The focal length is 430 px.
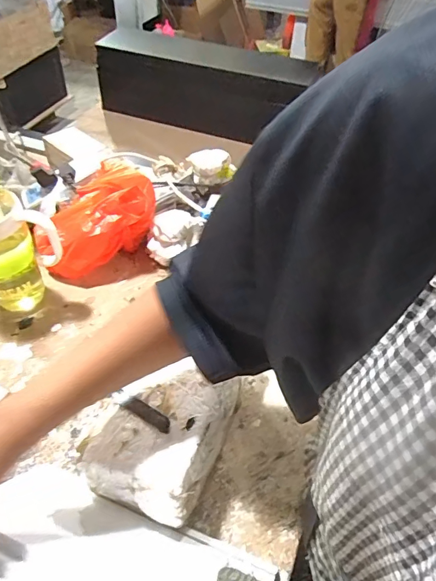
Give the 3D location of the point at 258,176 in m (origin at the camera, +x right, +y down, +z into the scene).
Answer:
(0.027, -0.076, 0.288)

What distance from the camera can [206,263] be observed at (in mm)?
371

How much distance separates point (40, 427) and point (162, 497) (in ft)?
0.45

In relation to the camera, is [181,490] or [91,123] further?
[91,123]

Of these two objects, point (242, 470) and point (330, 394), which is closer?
point (330, 394)

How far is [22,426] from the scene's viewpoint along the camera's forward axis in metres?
0.36

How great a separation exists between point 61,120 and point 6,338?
1.93 metres

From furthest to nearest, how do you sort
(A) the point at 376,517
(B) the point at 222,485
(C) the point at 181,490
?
1. (B) the point at 222,485
2. (C) the point at 181,490
3. (A) the point at 376,517

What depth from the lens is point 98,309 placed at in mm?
689

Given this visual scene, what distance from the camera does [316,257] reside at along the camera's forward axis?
26.1 cm

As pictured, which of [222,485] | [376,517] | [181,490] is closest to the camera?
[376,517]

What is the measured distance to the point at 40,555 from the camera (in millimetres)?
379

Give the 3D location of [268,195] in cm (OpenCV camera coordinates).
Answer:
(3.2, -6.0, 27.2)

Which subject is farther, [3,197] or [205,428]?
[3,197]

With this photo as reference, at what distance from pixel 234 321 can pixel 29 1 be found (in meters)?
2.10

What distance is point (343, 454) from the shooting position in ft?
0.88

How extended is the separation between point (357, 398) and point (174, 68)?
185.1cm

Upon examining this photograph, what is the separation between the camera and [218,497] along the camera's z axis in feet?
1.59

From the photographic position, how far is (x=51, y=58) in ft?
6.83

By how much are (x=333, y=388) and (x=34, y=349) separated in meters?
0.49

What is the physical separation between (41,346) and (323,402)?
0.47 meters

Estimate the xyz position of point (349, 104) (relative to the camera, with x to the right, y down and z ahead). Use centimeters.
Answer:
(6.6, -9.4, 22.1)

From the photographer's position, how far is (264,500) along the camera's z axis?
478 millimetres
